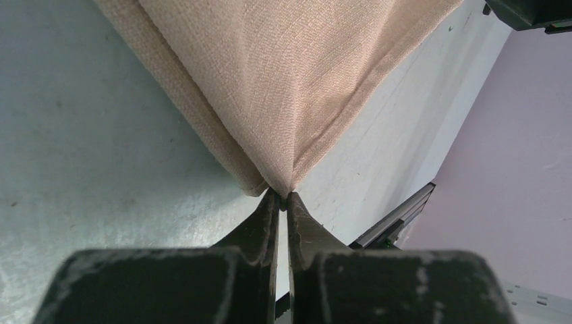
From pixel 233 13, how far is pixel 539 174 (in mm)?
690

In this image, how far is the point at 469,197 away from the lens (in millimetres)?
642

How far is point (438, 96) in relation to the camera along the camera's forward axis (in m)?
0.343

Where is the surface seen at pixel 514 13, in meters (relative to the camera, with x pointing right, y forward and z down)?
(0.172, 0.218, -0.113)

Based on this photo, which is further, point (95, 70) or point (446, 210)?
point (446, 210)

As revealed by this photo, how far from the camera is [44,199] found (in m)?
0.079

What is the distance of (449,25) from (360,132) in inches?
5.51

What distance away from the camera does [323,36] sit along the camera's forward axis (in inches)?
4.95

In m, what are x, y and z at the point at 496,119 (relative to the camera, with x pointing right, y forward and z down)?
(0.426, 0.584, -0.089)

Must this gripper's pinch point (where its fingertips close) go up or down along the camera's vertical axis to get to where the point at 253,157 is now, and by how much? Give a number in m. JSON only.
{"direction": "up", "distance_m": 0.020}

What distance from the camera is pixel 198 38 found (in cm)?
7.9

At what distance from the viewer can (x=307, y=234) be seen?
8.9 centimetres

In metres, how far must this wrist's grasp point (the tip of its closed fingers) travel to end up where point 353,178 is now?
0.121

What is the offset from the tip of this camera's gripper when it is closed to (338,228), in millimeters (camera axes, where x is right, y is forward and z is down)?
(53, 141, 47)

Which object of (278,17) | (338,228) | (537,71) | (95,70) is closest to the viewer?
(95,70)

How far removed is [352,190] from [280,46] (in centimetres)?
18.4

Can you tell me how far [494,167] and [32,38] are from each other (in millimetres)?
728

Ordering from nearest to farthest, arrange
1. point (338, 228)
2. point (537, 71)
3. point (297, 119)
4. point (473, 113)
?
point (297, 119) < point (338, 228) < point (537, 71) < point (473, 113)

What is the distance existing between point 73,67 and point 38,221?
0.147ft

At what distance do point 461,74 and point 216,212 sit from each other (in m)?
0.381

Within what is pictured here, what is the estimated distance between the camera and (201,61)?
0.273 feet

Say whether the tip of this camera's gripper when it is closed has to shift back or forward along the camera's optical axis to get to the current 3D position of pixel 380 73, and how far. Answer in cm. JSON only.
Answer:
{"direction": "forward", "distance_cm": 2.3}

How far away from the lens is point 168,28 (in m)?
0.074

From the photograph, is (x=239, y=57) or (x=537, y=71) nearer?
(x=239, y=57)

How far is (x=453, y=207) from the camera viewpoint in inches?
26.30

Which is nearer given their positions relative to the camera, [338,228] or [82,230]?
[82,230]

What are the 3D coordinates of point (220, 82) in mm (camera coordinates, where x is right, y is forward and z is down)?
(-21, 91, -25)
